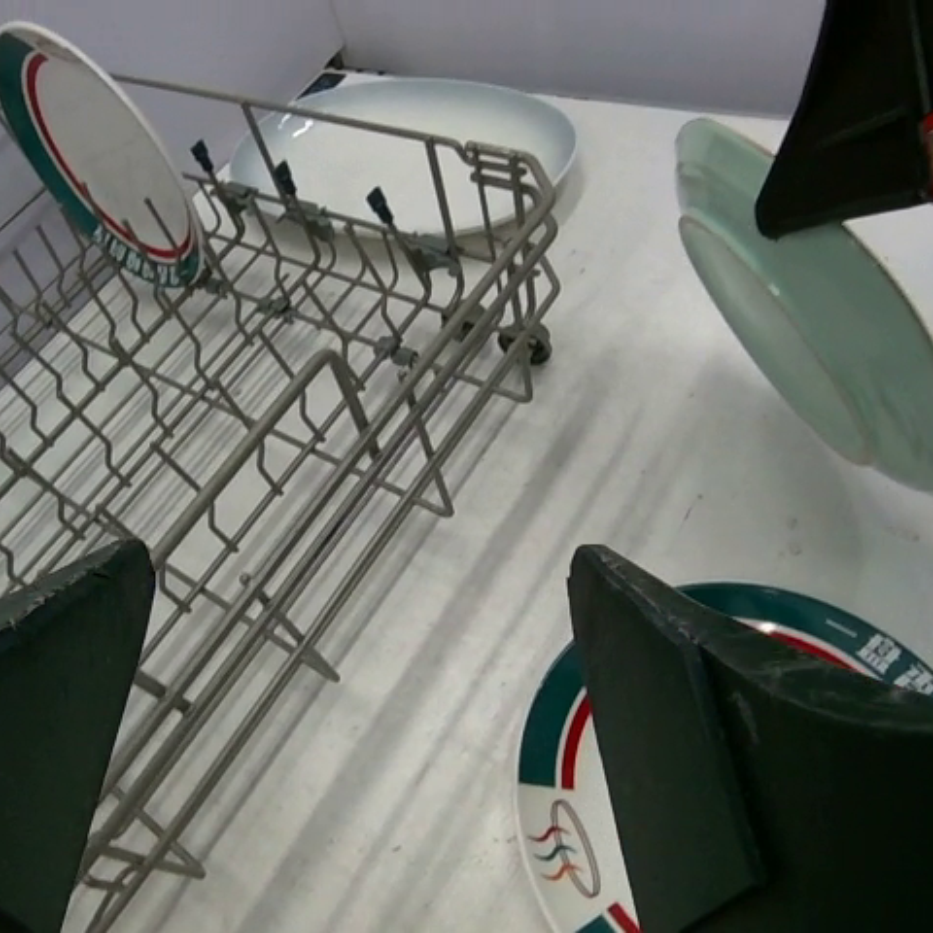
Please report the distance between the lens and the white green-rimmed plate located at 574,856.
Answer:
33.7cm
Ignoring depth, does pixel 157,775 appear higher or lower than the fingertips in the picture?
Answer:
lower
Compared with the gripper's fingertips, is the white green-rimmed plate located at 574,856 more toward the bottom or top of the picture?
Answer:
bottom
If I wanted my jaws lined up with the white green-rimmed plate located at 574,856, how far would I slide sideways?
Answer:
9.0cm right
